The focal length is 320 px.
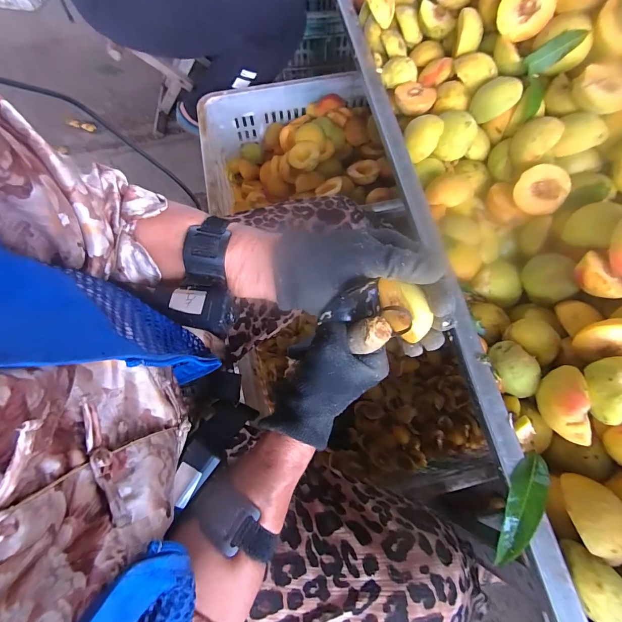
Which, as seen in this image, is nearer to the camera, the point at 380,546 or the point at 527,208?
the point at 380,546

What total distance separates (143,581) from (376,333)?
0.210 m

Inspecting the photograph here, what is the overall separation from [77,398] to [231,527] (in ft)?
0.478

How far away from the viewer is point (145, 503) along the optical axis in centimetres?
18.5

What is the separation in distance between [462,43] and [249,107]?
1.483ft

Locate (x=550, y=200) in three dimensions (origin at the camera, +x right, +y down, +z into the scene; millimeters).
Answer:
(275, -127, 373)

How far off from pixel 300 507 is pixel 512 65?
1.855ft

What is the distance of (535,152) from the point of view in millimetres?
376

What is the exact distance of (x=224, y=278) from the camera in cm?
28.4

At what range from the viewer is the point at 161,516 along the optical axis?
0.617 feet

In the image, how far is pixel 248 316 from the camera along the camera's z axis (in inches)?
16.04

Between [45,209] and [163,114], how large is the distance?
1.041 m

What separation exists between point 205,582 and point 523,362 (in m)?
0.315

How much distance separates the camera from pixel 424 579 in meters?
0.261

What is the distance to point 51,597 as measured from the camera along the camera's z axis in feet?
0.447

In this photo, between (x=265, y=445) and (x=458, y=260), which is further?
(x=458, y=260)

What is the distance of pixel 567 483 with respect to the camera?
270 mm

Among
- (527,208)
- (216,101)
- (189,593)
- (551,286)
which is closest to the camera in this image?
(189,593)

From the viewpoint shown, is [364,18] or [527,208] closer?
[527,208]

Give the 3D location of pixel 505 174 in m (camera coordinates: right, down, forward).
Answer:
(0.247, -0.173, 0.412)

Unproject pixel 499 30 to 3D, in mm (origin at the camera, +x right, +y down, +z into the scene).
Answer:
(236, -351, 406)

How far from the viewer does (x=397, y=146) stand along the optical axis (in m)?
0.411

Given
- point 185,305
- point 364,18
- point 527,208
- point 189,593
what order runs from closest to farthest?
point 189,593 → point 185,305 → point 527,208 → point 364,18
